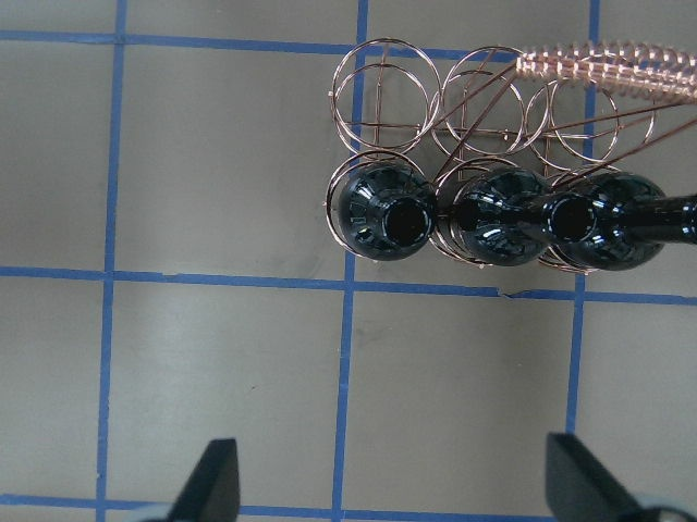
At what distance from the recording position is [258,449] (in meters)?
0.52

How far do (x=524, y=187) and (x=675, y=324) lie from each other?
0.30 m

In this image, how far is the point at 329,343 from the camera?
0.52m

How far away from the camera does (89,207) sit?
513 millimetres

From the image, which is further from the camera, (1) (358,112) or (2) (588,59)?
(1) (358,112)

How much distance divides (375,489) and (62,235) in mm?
413

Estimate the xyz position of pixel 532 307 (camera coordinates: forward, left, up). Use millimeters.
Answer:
(520, -186, -47)

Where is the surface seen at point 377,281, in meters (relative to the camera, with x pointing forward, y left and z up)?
(0.518, -0.027, -0.020)

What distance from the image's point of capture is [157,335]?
0.52 m

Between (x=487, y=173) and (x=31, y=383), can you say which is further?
(x=31, y=383)

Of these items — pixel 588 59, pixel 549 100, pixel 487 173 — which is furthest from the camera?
pixel 549 100

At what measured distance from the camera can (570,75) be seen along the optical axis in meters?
0.20

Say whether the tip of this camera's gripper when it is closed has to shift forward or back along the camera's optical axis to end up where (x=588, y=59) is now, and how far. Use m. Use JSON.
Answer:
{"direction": "forward", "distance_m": 0.035}

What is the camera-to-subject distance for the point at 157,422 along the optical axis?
20.53 inches

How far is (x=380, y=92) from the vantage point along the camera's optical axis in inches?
20.05

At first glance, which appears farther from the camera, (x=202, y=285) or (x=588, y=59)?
(x=202, y=285)

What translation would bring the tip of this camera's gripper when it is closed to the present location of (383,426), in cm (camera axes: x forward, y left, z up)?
(36.3, -2.2, -11.4)

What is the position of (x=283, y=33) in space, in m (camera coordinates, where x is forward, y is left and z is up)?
(0.508, 0.067, 0.229)

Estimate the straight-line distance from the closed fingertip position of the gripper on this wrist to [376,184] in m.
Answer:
0.21

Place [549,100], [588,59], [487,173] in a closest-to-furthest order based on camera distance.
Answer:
[588,59] < [487,173] < [549,100]

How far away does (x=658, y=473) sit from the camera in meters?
0.53

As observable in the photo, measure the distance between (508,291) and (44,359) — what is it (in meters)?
0.48

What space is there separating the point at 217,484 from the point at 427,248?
0.41m

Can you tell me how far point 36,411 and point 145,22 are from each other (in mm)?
413

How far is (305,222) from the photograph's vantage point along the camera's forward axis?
515 millimetres

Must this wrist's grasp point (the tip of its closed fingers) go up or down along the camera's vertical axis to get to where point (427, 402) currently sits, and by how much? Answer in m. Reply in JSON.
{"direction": "down", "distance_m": 0.089}

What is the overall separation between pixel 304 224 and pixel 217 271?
0.331 ft
